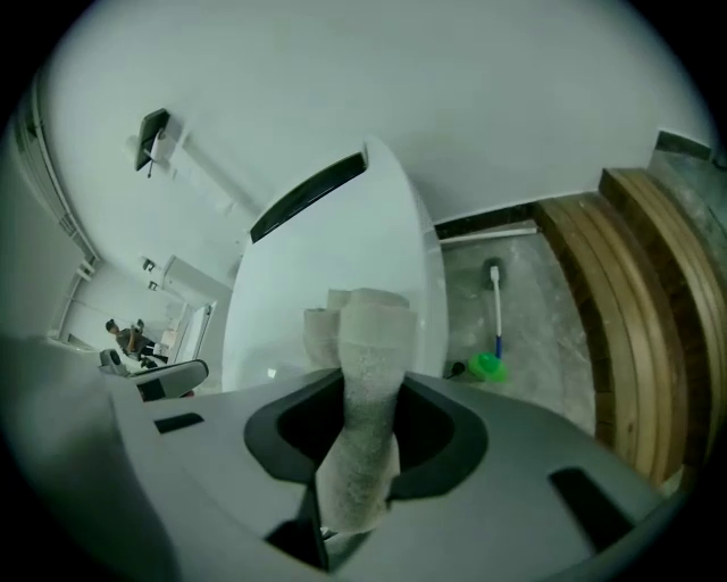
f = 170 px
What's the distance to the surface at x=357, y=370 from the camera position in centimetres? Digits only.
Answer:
8.1
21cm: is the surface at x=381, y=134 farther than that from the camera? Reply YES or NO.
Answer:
YES
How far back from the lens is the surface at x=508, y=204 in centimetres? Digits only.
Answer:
48.6
